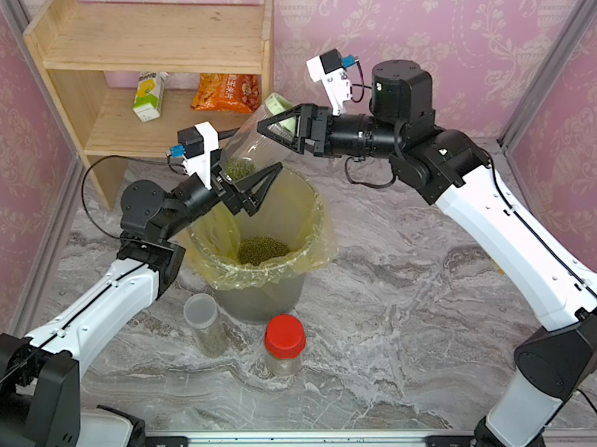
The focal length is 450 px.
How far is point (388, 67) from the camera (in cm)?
54.3
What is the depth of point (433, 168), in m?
0.505
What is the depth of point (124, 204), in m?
0.577
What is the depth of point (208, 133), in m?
0.592
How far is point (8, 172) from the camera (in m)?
0.952
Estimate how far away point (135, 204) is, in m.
0.575
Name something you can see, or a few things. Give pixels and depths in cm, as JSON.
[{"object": "white lid glass jar", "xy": [200, 310], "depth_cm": 74.2}, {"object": "orange snack bag", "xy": [213, 92], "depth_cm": 97.2}, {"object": "green mung beans pile", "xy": [252, 251], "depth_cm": 97.2}, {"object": "red lid glass jar", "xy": [285, 336], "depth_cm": 76.1}, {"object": "green white juice carton", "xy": [150, 86], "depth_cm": 97.1}]
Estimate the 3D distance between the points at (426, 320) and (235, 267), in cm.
46.2
